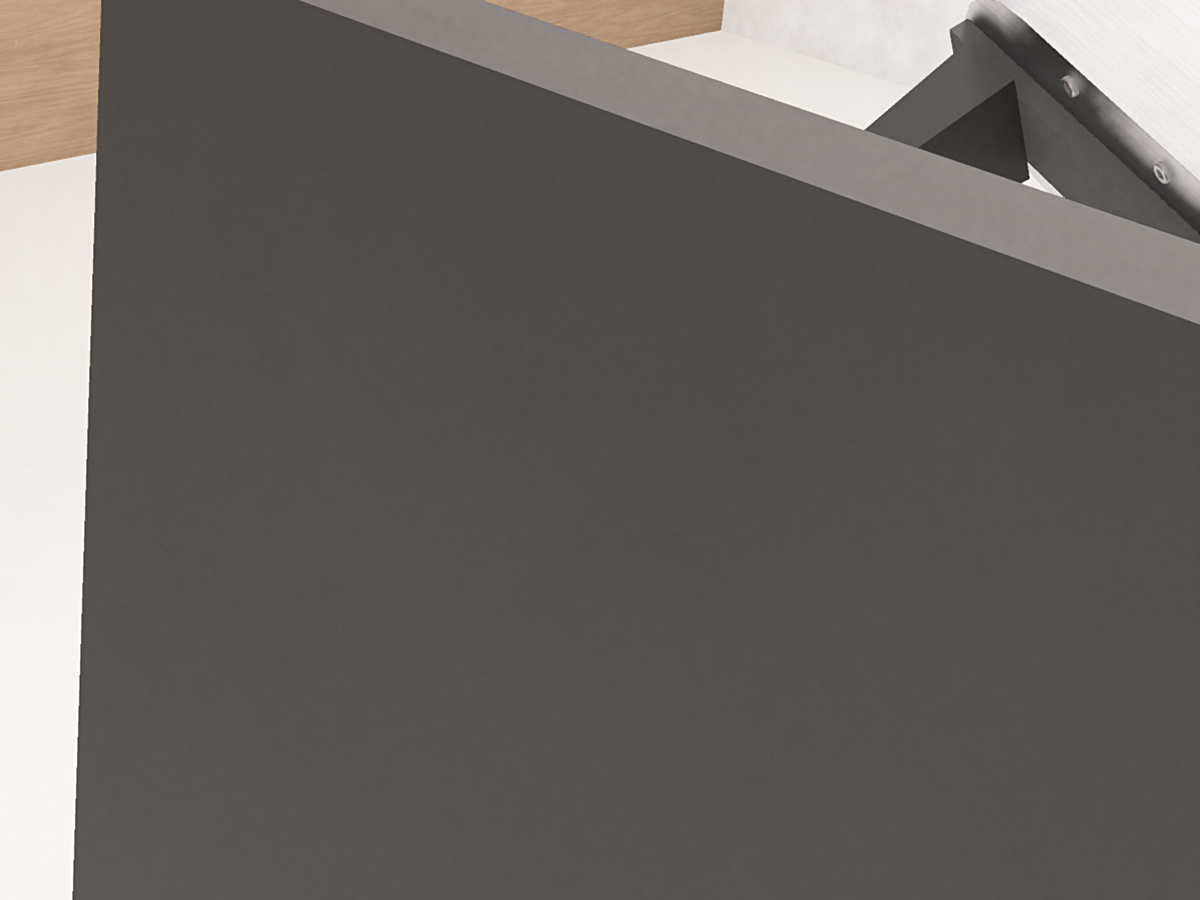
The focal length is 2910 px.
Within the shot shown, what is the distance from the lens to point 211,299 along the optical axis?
1.149 feet

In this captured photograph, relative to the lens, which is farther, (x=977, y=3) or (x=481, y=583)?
(x=977, y=3)

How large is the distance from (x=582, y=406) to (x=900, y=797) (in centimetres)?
5.4

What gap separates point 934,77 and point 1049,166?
33mm

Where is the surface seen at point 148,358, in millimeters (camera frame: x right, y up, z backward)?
(-56, 11, -362)

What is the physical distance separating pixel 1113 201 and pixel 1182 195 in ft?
0.076

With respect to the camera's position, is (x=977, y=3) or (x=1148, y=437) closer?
(x=1148, y=437)

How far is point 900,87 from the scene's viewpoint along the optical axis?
170.85 inches

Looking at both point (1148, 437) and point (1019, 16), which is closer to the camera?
point (1148, 437)

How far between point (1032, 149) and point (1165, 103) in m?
0.051

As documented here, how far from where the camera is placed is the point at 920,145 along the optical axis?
0.654 metres

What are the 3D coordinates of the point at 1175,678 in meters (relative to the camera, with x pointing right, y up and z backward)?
(0.052, -0.021, -0.262)

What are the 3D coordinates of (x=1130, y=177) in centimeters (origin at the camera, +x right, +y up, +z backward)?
(11.6, 6.0, -63.7)

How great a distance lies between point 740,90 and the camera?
1.016 ft

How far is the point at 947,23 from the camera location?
14.026 feet

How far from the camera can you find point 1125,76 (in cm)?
63.1

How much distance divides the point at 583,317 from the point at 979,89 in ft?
1.208

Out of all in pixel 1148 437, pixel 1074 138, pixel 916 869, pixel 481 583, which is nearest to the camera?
pixel 1148 437

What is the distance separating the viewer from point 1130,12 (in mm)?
642

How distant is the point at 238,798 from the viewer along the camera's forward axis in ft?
1.207

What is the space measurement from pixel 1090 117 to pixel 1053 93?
0.015 m

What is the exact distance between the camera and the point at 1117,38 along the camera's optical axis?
2.095 ft

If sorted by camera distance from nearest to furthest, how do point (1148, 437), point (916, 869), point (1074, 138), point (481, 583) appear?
point (1148, 437) → point (916, 869) → point (481, 583) → point (1074, 138)
